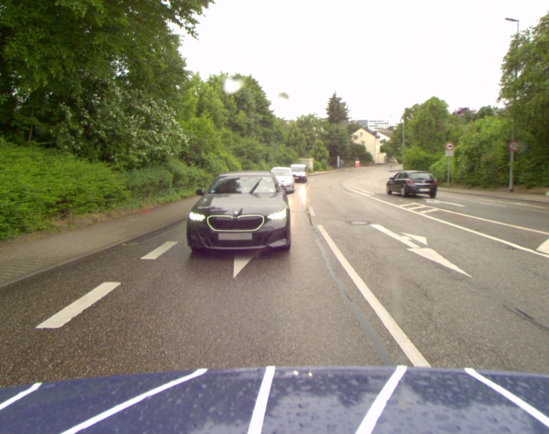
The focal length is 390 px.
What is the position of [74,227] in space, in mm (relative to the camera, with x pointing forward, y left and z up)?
(9180, 4722, -203)

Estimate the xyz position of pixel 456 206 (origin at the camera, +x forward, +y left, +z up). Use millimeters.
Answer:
(16251, -7552, 476)

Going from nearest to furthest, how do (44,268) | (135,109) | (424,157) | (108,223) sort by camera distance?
(44,268) < (108,223) < (135,109) < (424,157)

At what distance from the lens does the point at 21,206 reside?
7.64m

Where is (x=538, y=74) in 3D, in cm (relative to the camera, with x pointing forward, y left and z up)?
(1802, -1265, 686)

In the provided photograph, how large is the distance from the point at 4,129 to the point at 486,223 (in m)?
15.2

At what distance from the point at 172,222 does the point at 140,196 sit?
9.44ft

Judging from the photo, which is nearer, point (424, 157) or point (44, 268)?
point (44, 268)

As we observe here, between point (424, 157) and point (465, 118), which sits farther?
point (465, 118)

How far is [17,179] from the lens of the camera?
322 inches

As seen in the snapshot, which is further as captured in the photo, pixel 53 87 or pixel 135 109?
pixel 135 109

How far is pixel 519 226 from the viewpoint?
10900mm

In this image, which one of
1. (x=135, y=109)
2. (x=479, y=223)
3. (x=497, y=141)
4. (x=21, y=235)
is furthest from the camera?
(x=497, y=141)

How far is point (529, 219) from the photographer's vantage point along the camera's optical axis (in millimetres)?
12532

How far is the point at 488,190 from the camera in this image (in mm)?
26289

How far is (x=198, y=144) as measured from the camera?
79.1 feet

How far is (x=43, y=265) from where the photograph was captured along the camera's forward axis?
6681 millimetres

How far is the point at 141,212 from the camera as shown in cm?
1263

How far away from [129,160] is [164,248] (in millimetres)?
5403

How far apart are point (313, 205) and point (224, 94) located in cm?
3318

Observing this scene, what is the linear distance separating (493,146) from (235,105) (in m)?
28.8

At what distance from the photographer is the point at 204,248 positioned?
6667mm

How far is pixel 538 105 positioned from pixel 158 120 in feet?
57.3
